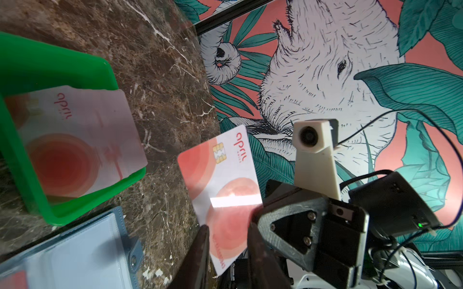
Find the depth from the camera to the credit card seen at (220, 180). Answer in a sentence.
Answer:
The credit card seen at (220, 180) is at a depth of 9.7 cm.
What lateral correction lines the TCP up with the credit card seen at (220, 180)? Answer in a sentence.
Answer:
The sideways correction needed to align the end effector with the credit card seen at (220, 180) is 0.4 cm left.
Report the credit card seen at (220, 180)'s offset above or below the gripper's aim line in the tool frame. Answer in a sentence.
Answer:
The gripper's vertical error to the credit card seen at (220, 180), expressed in its own frame, is 2.4 cm up.
